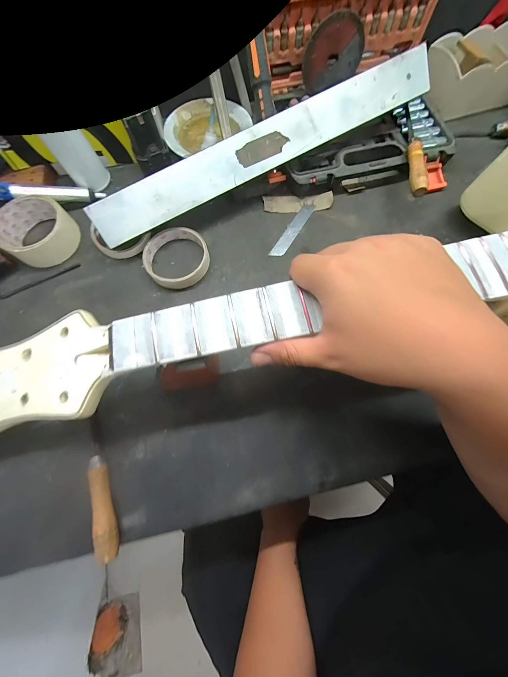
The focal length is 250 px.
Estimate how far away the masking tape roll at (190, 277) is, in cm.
32.7
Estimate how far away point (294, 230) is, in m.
0.349
